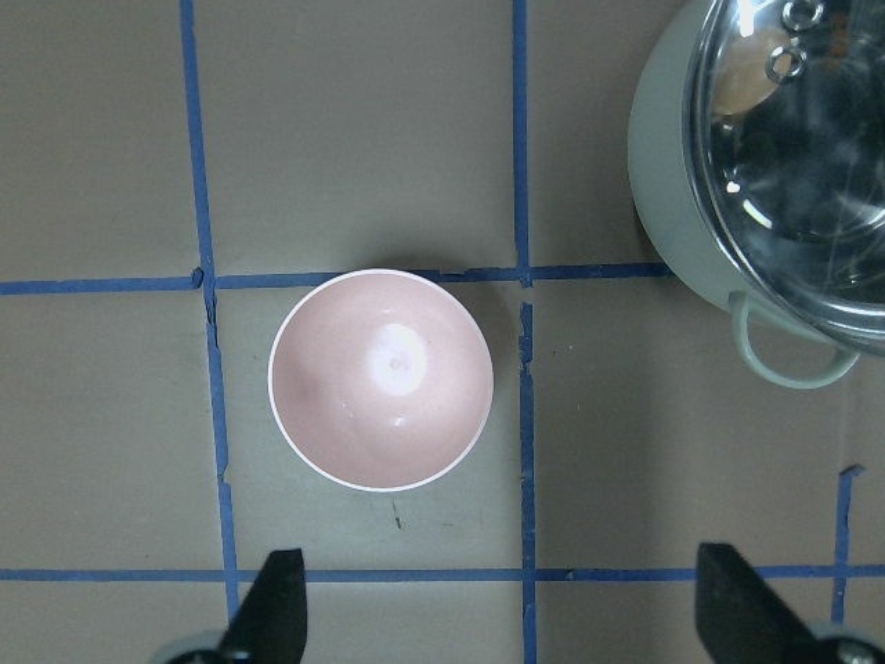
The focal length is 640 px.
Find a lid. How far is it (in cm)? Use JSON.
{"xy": [766, 68], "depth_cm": 33.7}
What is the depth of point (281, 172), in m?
0.463
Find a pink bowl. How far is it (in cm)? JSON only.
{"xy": [379, 367], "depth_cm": 47.4}
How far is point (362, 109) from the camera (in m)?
0.454
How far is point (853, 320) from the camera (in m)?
0.329
